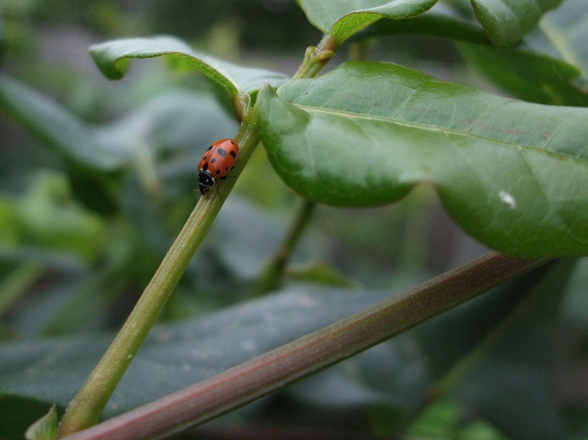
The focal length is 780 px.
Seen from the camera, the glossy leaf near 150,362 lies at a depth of 2.8in.
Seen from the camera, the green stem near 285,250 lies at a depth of 3.9in.
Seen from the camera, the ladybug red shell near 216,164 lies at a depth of 2.7in.
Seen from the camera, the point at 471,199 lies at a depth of 2.0in.
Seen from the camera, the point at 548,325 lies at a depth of 3.5in.
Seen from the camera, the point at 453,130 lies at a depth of 2.2in.
